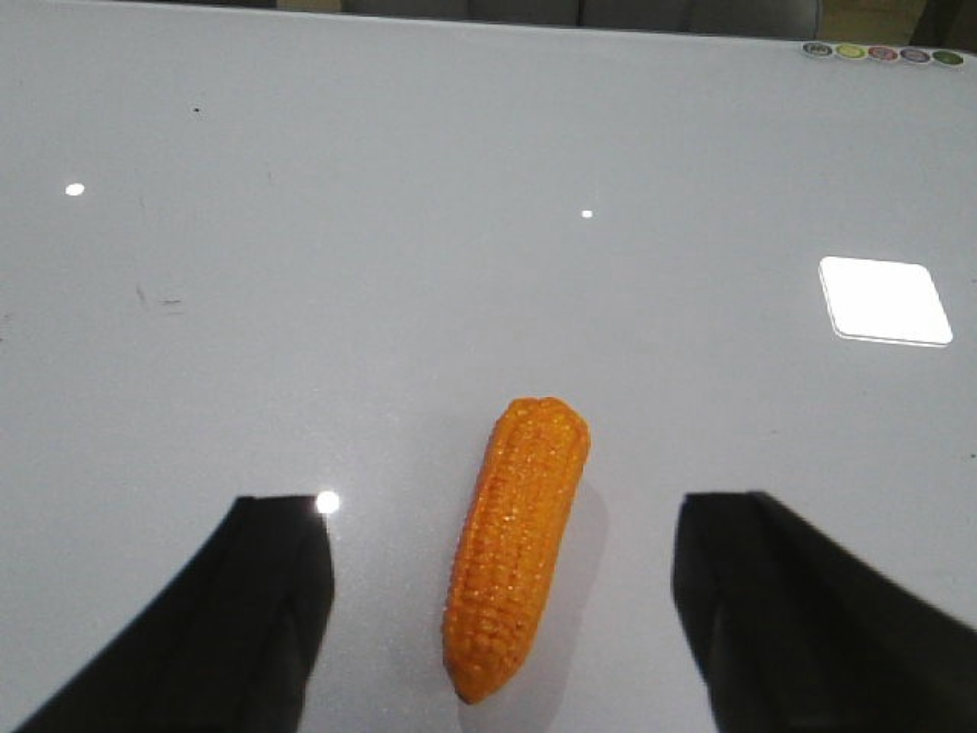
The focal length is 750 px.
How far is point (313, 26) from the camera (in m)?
0.692
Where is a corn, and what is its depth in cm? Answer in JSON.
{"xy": [538, 449], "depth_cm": 33.4}
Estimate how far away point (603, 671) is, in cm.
31.3
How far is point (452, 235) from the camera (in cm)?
49.8
